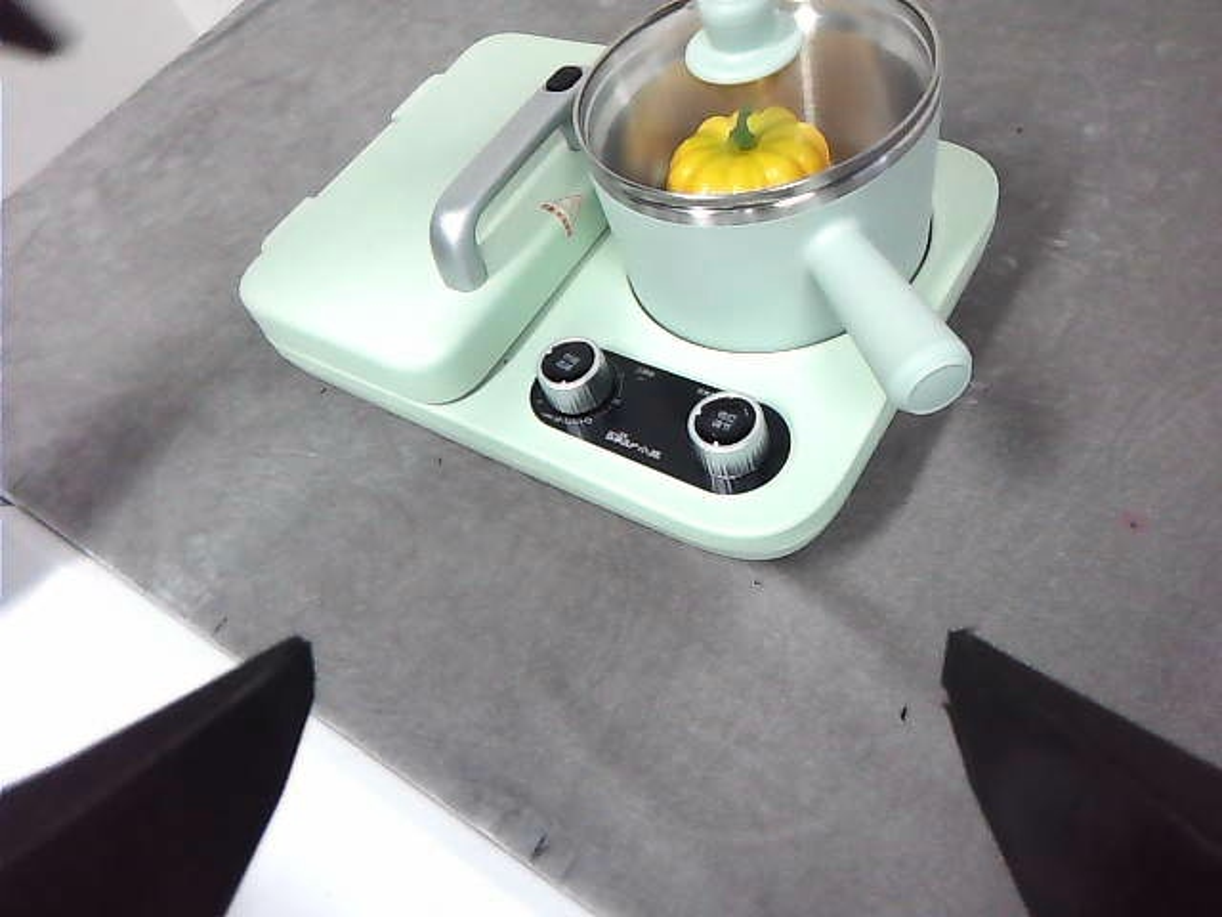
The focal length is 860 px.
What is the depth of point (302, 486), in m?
0.504
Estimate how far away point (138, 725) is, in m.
0.096
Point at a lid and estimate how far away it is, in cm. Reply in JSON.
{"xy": [860, 77], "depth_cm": 39.9}
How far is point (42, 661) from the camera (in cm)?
47.4
